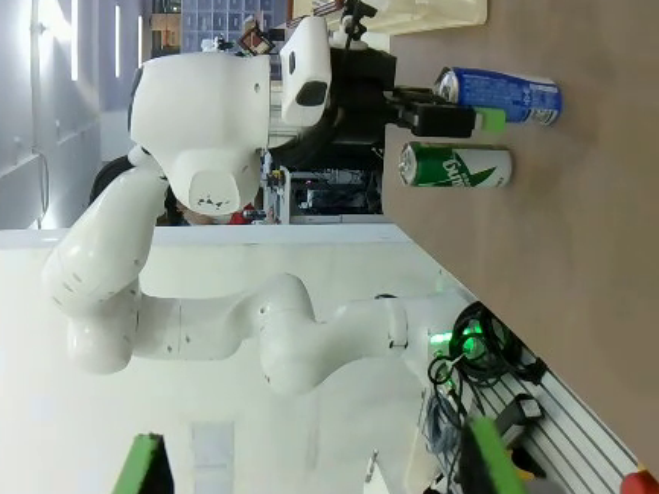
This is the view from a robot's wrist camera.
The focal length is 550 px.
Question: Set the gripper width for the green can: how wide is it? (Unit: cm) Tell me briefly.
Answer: The physical width of the green can comes out to 4.6 centimeters.

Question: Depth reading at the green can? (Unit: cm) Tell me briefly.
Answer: The green can has a depth from the camera of 58.2 centimeters.

